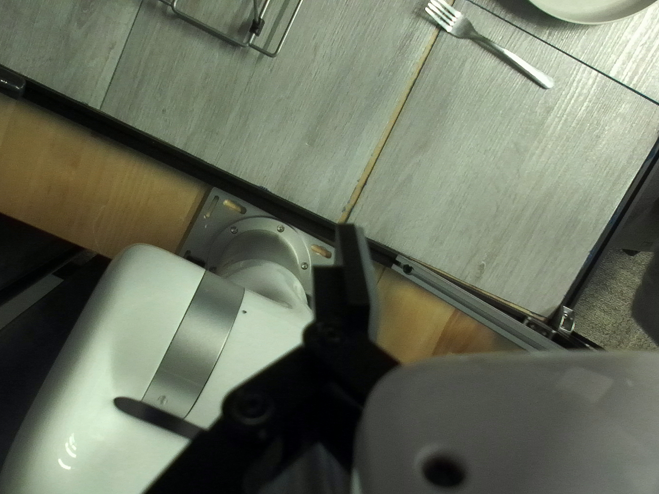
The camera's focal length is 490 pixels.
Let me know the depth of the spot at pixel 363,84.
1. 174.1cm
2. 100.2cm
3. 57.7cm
3. 57.7cm

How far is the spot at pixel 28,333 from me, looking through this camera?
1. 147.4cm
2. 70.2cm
2. 70.2cm

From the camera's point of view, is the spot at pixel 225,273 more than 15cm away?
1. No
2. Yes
2. Yes

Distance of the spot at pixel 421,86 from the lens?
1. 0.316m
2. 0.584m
2. 0.584m

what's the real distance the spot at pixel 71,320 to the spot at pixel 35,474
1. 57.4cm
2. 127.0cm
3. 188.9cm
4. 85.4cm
1. 57.4cm

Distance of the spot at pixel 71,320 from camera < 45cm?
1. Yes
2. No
2. No

